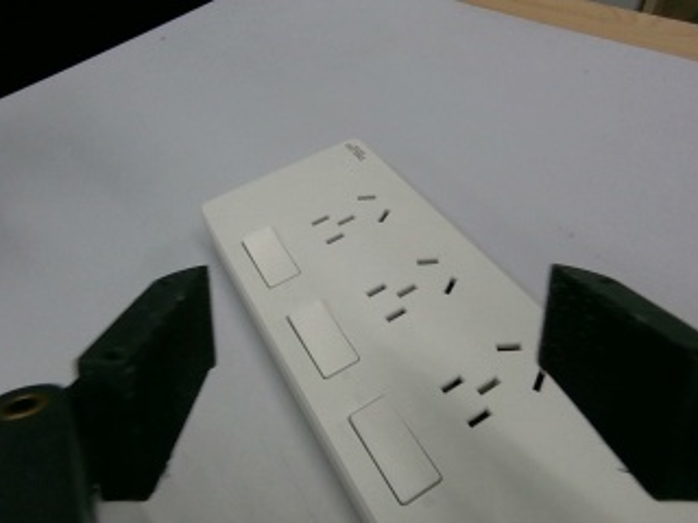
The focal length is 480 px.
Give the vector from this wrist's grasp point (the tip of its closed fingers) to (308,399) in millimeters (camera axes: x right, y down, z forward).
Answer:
(-18, 37, 36)

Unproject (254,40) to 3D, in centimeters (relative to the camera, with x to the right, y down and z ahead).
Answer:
(-7.4, -17.2, 36.6)

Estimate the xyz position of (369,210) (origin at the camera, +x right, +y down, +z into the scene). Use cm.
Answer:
(0.9, -2.2, 20.0)

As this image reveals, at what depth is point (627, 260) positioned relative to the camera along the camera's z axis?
20.2 centimetres

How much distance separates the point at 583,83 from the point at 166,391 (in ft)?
0.986

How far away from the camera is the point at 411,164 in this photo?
0.254m

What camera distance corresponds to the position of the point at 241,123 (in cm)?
29.4

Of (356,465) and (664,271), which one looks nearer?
(356,465)

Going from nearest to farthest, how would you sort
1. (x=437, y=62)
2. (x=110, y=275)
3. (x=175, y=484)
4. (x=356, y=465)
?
(x=356, y=465)
(x=175, y=484)
(x=110, y=275)
(x=437, y=62)

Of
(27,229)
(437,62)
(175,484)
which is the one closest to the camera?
(175,484)

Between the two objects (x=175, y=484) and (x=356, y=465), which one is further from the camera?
(x=175, y=484)

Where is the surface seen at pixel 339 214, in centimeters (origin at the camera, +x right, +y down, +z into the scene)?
(-0.4, -2.0, 20.0)

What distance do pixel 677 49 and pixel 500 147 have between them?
7.50 inches

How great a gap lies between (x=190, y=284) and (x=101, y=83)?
0.329 m

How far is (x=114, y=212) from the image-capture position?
9.88 inches

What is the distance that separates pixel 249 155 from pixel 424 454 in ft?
0.642

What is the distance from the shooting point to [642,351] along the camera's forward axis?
2.95 inches

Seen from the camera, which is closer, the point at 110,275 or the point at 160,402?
the point at 160,402

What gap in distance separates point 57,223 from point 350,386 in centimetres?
19.5

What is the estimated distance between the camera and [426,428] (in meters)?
0.139

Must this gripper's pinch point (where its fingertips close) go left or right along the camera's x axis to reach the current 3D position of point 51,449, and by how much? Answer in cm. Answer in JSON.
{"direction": "left", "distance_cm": 3.9}

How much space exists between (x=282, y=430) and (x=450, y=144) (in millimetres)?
175

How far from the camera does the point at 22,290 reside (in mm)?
220

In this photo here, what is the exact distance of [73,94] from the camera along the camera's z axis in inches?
13.36

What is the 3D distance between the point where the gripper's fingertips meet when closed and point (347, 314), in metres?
0.057

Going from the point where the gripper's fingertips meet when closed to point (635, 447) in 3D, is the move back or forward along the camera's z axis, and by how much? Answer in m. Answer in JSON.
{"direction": "back", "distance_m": 0.036}

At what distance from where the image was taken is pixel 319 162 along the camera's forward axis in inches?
8.82
